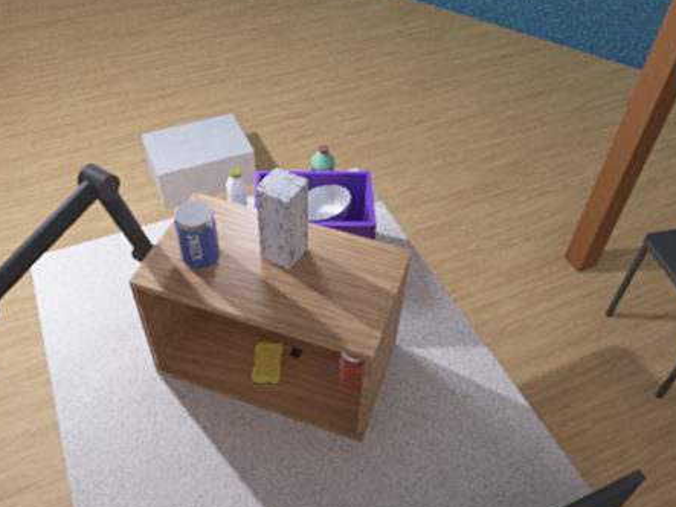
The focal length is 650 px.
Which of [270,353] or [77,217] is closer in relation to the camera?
[77,217]

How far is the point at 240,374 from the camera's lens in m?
1.52

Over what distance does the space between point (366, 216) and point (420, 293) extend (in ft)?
0.81

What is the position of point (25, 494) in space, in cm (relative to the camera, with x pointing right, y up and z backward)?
(-102.2, -78.5, -213.5)

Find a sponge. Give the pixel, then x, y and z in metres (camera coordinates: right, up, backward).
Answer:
[267, 364], at (-0.162, -0.254, -1.506)

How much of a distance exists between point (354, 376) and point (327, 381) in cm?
8.7

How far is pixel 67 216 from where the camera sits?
4.003ft

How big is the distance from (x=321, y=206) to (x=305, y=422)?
0.57 m

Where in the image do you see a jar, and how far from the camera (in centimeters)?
(197,234), 123.5 centimeters

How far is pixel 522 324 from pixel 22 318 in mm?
2016

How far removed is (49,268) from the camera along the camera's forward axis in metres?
1.74

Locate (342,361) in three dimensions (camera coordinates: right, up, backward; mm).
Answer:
(10, -236, -1442)

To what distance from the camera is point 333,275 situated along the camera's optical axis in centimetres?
131.3

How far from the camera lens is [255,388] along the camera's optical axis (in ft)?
4.91

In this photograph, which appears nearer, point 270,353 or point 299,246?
point 299,246

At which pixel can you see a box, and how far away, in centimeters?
[283,217], 121.6 centimeters

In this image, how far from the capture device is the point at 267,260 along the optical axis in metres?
1.33

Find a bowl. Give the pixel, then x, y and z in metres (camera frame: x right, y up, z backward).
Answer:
[328,203], at (-0.024, 0.131, -1.723)

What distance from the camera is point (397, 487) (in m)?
1.37

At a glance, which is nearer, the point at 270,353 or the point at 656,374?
the point at 270,353

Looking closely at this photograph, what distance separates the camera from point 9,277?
1161mm
